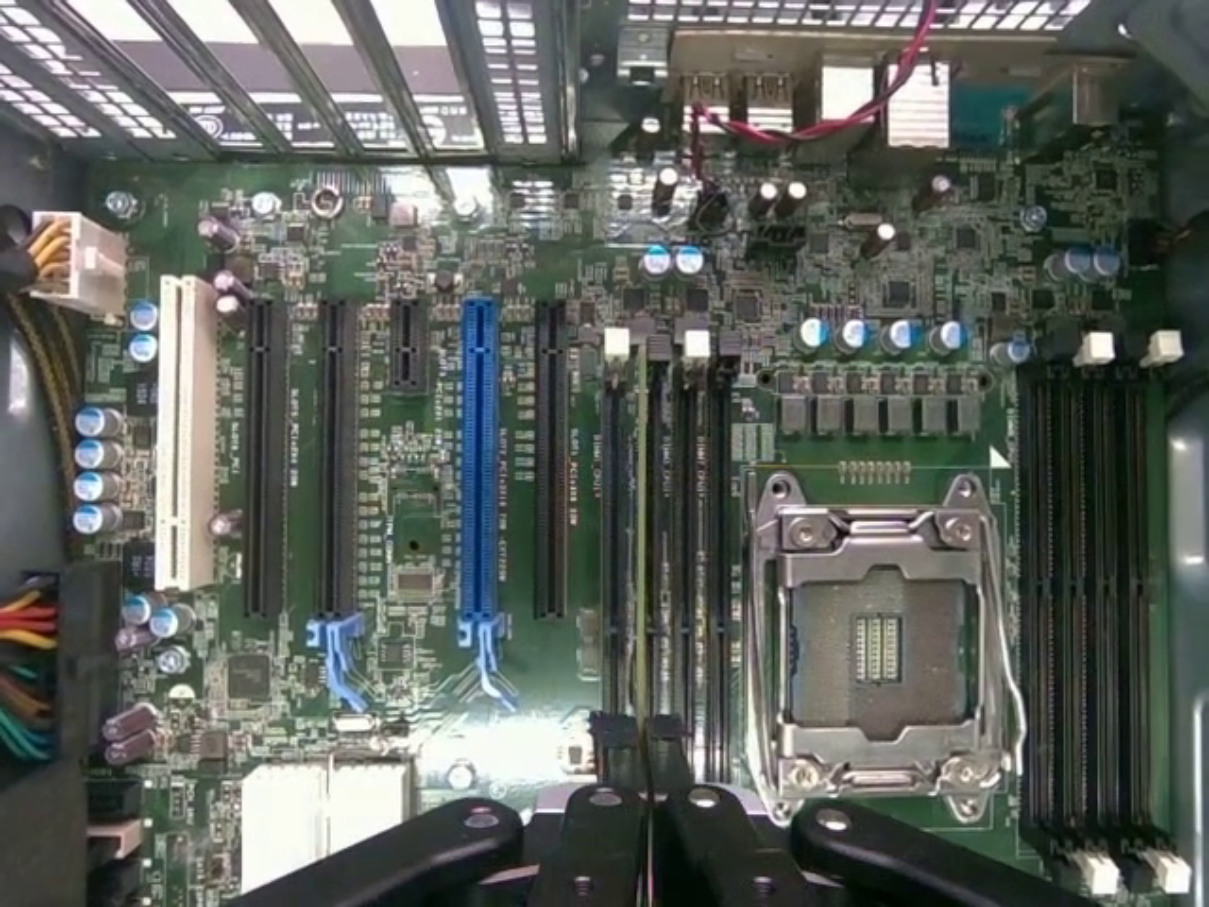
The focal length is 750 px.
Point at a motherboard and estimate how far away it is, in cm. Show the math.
Location: (737, 448)
Endpoints: (76, 520), (1160, 513)
Apparent size = √((1160 - 76)² + (520 - 513)²) = 1084 px
True size ≈ 31.9 cm
Depth = focal length · true size / apparent size = 750 · 31.9 / 1084 = 22.1 cm
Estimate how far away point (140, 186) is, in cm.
21.8
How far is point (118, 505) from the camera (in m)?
0.215
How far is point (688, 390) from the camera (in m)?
0.218
